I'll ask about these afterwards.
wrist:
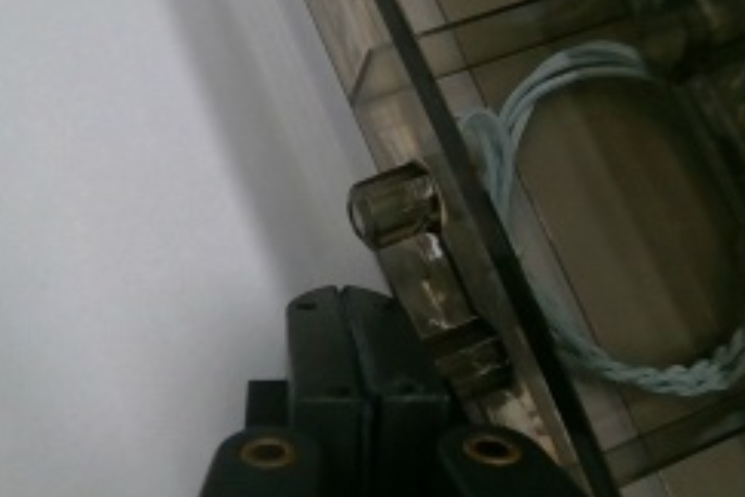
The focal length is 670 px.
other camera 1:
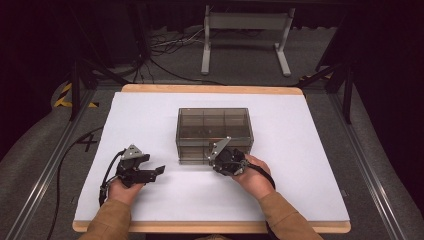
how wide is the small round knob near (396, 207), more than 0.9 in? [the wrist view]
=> No.
